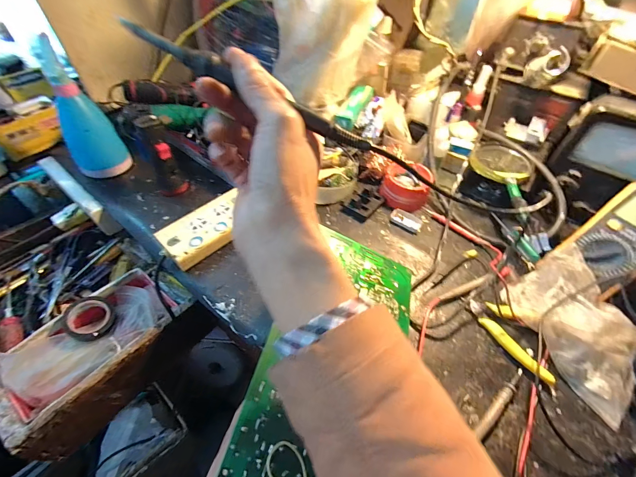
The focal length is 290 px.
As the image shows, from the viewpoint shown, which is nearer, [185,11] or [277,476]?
[277,476]

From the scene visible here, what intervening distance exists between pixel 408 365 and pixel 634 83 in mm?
540

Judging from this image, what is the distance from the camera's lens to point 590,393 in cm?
33.0

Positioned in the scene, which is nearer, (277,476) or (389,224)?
(277,476)

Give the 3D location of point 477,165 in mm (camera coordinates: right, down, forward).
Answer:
(274, -126, 504)

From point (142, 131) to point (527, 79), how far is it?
66.8 cm

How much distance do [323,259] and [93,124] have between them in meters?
0.546

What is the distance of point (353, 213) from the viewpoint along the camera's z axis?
50.4 cm

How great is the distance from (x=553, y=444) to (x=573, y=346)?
0.363ft

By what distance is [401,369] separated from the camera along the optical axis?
0.163m

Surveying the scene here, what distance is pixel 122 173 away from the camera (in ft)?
1.827

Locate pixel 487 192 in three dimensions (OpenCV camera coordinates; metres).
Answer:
(0.312, -0.085, 0.541)

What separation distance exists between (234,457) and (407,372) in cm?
15.7

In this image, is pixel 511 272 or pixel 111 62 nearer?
pixel 511 272

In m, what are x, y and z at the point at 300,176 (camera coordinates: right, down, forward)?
(-0.011, -0.040, 0.186)

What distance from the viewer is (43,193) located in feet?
1.828

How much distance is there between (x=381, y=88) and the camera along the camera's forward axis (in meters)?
0.652

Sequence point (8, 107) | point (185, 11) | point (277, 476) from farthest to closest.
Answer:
1. point (185, 11)
2. point (8, 107)
3. point (277, 476)

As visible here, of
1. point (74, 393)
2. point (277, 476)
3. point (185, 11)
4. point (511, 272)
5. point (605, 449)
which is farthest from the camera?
point (185, 11)

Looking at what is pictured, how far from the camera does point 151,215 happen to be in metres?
0.483

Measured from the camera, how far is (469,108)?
59.3 centimetres

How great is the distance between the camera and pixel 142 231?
481 mm

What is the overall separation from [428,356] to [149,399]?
2.628 ft
